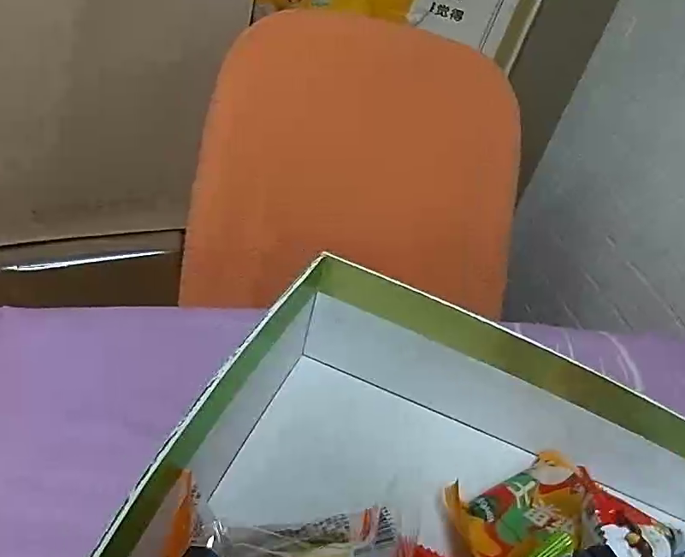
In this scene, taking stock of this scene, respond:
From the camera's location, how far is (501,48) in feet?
2.70

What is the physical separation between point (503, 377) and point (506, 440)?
1.64 inches

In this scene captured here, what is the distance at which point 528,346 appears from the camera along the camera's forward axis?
0.755 ft

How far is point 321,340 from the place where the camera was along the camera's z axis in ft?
0.90

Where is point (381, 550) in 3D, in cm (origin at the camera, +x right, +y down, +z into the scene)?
(1.1, 8.4, 14.8)

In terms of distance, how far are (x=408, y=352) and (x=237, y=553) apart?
13.7cm

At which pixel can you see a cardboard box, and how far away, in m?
(56, 110), 0.501 m

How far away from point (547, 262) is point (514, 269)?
10.2 centimetres

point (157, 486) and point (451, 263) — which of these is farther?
point (451, 263)

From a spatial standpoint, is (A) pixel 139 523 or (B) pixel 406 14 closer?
(A) pixel 139 523

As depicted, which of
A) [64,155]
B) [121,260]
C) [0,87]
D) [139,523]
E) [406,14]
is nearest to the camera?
[139,523]

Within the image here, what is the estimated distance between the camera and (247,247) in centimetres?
51.5

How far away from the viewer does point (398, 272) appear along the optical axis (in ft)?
1.88

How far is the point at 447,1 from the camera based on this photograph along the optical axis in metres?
0.76

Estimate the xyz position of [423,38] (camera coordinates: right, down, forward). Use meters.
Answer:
(0.077, -0.259, 0.517)

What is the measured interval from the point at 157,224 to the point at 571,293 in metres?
0.65

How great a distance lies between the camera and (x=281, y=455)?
228 millimetres

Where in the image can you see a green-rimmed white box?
(312, 324)

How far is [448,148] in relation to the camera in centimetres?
55.0
